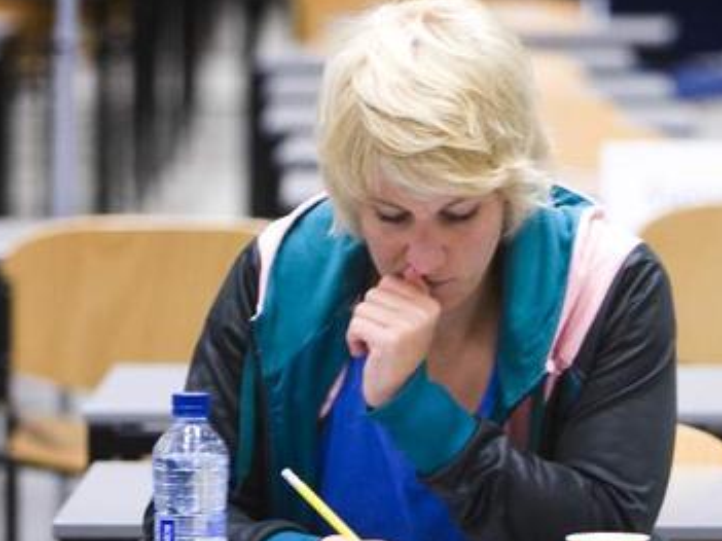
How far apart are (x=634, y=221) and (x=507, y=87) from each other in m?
4.26

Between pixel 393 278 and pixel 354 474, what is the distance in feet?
1.01

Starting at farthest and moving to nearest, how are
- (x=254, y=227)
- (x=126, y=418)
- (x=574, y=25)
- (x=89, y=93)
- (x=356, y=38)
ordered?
(x=89, y=93) → (x=574, y=25) → (x=254, y=227) → (x=126, y=418) → (x=356, y=38)

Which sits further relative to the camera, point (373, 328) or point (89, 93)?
point (89, 93)

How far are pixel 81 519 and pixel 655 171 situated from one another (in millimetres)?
3579

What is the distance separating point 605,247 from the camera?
5.63 m

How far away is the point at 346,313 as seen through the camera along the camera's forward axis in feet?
18.3

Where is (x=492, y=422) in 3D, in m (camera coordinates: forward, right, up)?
(5.53, 0.12, -0.13)

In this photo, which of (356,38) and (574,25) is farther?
(574,25)

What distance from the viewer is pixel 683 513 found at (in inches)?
243

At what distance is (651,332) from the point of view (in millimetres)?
5603

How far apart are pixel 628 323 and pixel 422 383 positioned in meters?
0.31

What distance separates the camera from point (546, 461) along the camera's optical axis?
18.1ft

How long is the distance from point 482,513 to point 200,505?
36 centimetres

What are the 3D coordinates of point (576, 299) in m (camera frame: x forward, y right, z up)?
(5.58, 0.19, -0.03)

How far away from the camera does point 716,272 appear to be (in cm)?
917

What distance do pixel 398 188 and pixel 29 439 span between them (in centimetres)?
435

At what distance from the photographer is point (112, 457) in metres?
7.56

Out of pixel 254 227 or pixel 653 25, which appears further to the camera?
pixel 653 25

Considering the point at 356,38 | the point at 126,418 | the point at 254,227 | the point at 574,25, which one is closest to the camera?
the point at 356,38

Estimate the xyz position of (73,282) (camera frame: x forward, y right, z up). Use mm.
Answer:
(9202, -419, -18)

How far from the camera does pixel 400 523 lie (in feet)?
18.3

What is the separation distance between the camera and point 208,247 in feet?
29.7
